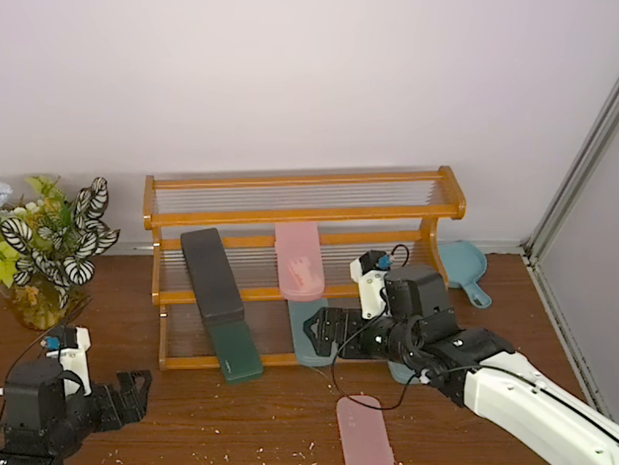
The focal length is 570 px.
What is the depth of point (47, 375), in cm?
64.2
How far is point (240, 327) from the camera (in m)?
1.063
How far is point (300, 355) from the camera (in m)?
1.018
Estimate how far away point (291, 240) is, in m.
1.012
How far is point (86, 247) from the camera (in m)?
0.923
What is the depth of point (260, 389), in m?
1.016
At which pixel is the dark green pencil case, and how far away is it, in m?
(238, 355), 1.030 m
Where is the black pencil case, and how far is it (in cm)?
(219, 297), 94.2 cm
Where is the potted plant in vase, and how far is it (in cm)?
(33, 250), 88.0 cm
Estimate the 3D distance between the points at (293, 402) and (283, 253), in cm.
26.1
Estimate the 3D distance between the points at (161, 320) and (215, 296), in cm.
16.1
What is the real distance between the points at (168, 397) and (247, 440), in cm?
16.3
